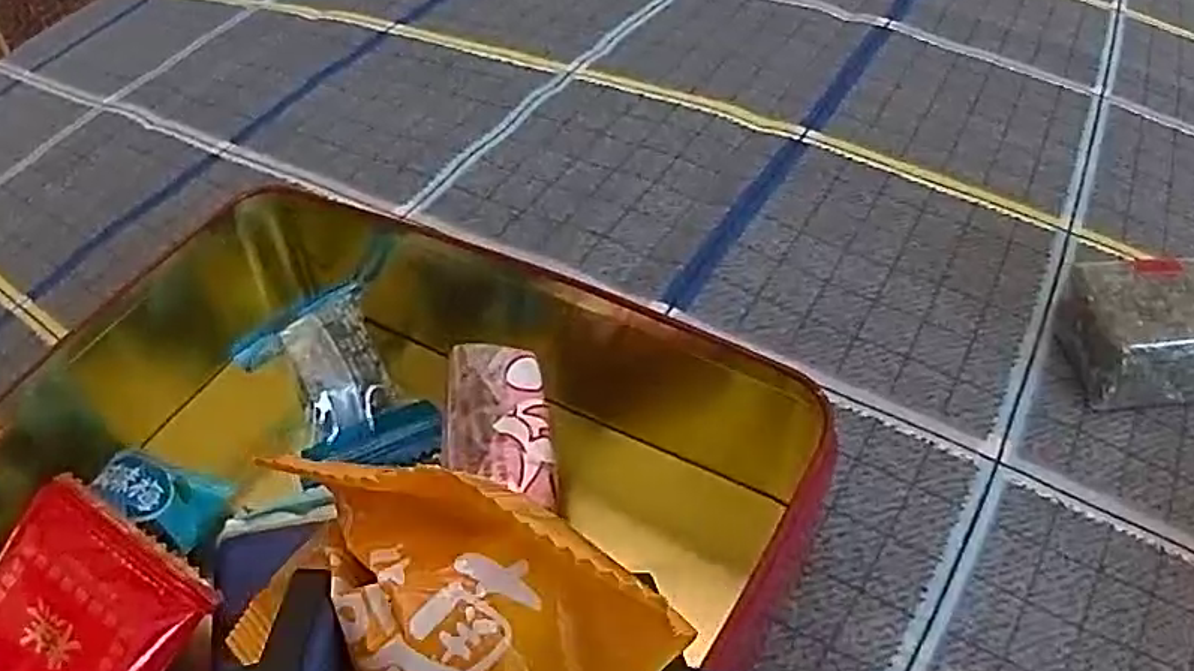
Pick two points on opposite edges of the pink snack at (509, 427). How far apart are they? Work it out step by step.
Real size ≈ 2.4 cm
Edge pixels: (444, 427), (552, 427)
Size in pixels = 552 − 444 = 108 px
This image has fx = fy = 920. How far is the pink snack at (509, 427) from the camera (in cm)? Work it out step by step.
Depth = focal length × real size ÷ size in pixels = 920 × 2.4 ÷ 108 = 20.4 cm
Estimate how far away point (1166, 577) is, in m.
0.176
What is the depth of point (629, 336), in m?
0.208
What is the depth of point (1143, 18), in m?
0.357
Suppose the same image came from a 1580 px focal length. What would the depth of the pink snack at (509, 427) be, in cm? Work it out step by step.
Depth = focal length × real size ÷ size in pixels = 1580 × 2.4 ÷ 108 = 35.1 cm
